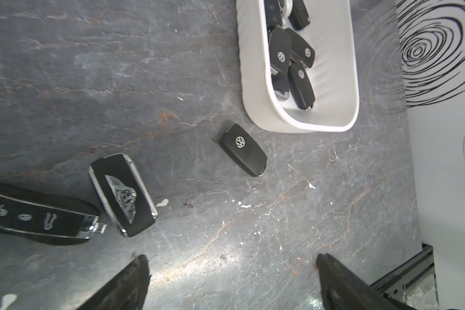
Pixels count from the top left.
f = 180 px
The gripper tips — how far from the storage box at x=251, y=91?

Around 6.4 in.

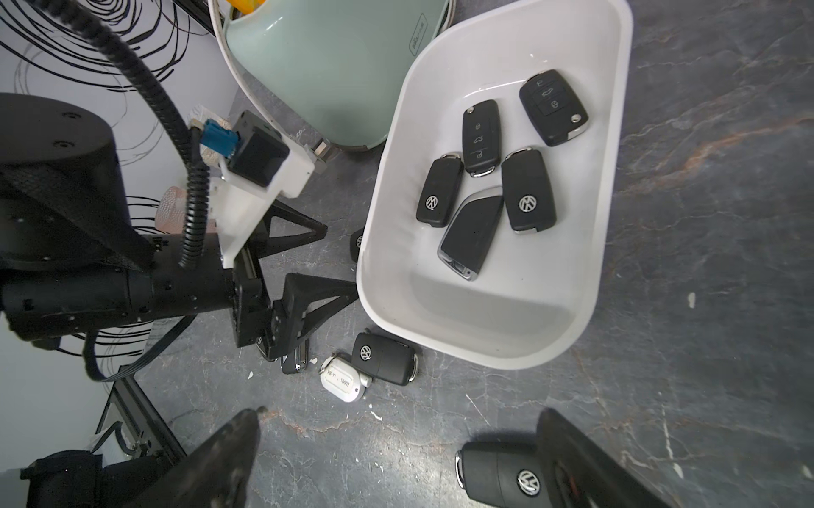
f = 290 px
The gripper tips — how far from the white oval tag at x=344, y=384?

Around 7.9 in.

